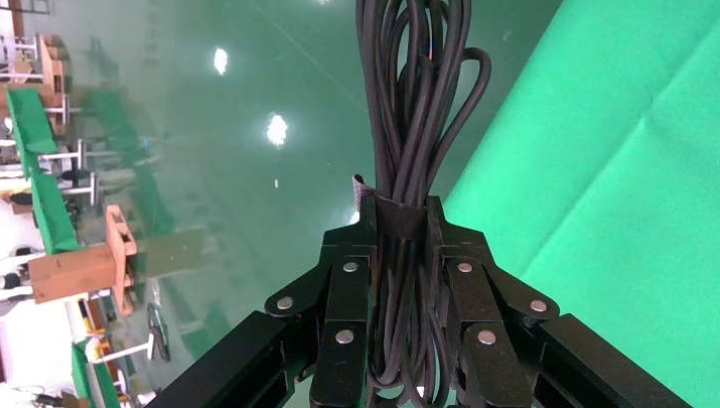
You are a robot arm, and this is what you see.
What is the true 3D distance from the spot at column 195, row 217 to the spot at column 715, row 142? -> 104.5 cm
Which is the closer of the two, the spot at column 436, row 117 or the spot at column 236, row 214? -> the spot at column 436, row 117
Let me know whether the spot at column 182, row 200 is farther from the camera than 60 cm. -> yes
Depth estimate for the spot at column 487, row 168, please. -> 45.9 cm
